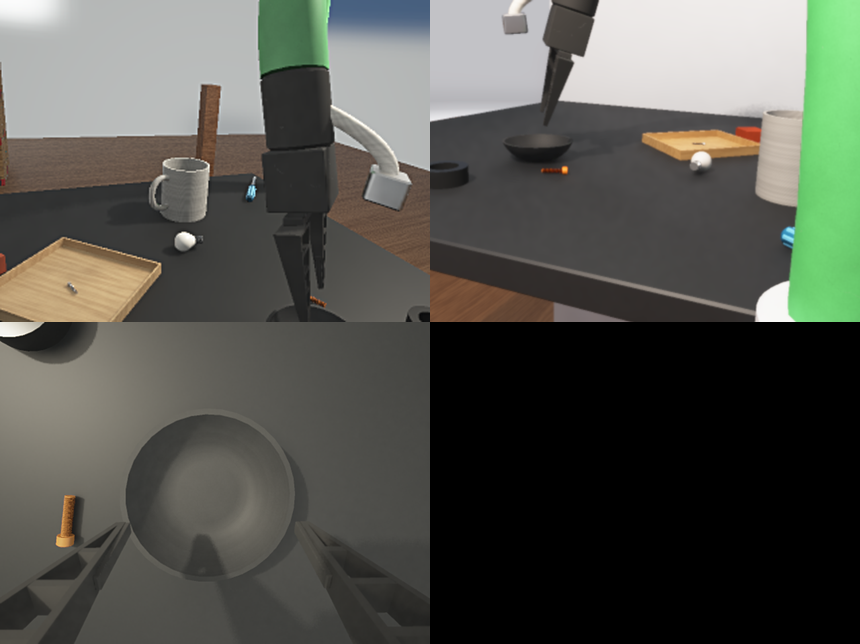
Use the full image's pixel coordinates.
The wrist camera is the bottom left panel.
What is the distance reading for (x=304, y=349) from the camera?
0.163 metres

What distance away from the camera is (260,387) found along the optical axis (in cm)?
16.3

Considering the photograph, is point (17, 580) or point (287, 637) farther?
point (287, 637)

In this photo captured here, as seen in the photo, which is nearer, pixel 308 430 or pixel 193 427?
pixel 193 427

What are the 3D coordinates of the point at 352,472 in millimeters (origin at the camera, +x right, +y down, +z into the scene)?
(93, -7, 176)

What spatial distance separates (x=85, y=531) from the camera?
0.533 feet

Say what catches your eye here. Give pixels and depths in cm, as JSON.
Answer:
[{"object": "bolt", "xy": [66, 523], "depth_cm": 15.4}]

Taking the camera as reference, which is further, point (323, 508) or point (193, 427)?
point (323, 508)

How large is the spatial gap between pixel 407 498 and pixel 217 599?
0.494ft

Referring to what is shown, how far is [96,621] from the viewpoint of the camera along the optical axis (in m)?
0.170

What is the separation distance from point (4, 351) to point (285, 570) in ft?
0.715

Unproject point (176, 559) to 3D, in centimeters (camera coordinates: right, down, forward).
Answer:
(-2.2, 4.5, 15.1)

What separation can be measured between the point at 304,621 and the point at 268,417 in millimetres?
145

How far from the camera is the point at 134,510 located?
0.144 m

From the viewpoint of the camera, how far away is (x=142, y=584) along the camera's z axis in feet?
0.558

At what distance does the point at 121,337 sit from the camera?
5.98 inches

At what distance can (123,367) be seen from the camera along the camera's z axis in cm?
15.4

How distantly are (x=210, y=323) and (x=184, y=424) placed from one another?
2.66 inches
